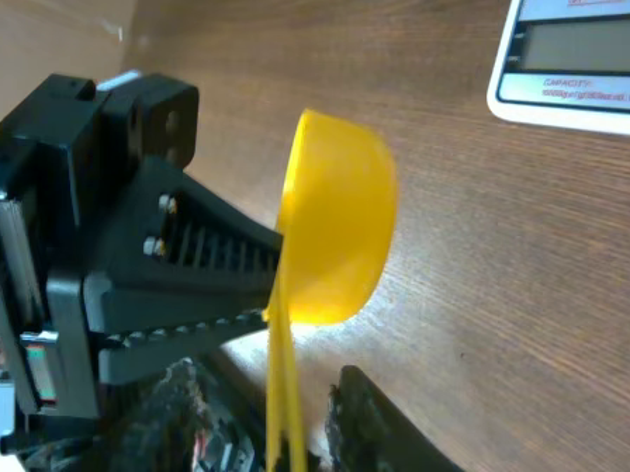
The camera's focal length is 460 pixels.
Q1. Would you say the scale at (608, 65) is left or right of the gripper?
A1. Right, no doubt.

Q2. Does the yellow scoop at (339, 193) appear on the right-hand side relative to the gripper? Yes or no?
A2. Yes

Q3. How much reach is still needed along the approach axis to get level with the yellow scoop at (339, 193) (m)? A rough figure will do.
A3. About 0.05 m, forward only.

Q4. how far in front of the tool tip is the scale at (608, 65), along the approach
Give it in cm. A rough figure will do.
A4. I'd say 13 cm.

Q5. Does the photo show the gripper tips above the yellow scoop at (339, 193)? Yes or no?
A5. No.

